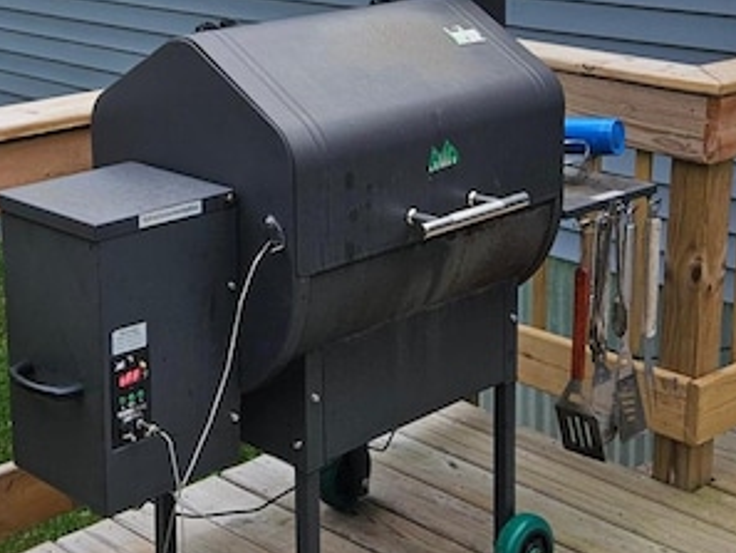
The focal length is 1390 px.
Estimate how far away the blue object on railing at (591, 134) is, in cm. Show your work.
Endpoints: (563, 136), (625, 138)
True size ≈ 11.4 cm
Size in pixels = sqrt((625 - 563)^2 + (138 - 136)^2) = 62 px
Depth = focal length * true size / size in pixels = 1390 * 11.4 / 62 = 255.6 cm
